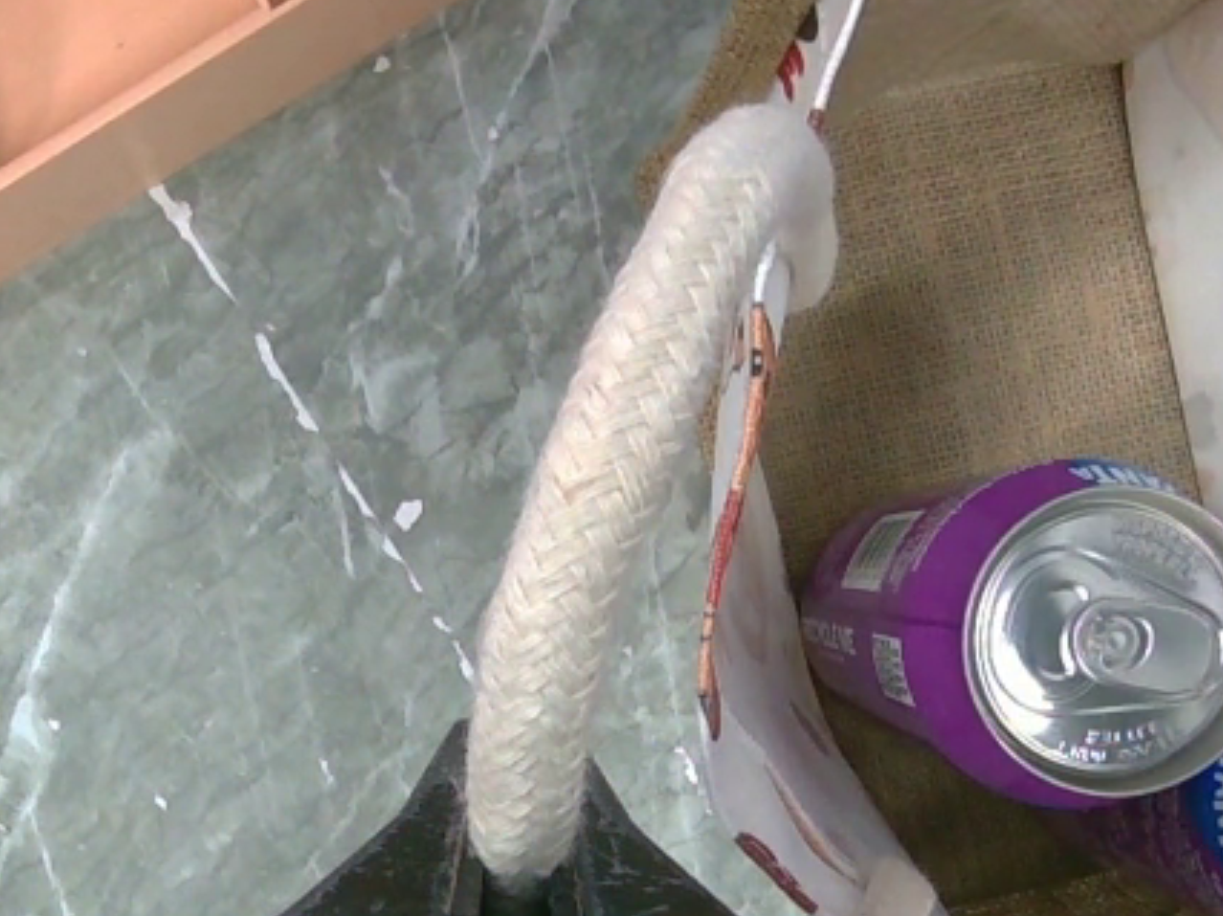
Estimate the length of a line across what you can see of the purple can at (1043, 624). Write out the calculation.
True span ≈ 6.0 cm
Edge pixels: (957, 763), (1140, 471)
Span in the image = √((1140 − 957)² + (763 − 471)²) = 345 px
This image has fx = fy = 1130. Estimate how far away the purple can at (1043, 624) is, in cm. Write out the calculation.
Distance = focal length × true span / span in the image = 1130 × 6.0 / 345 = 19.7 cm
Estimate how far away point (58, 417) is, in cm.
30.7
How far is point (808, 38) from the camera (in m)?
0.162
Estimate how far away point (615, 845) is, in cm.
11.6
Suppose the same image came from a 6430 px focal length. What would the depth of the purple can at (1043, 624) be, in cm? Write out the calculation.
Distance = focal length × true span / span in the image = 6430 × 6.0 / 345 = 111.8 cm
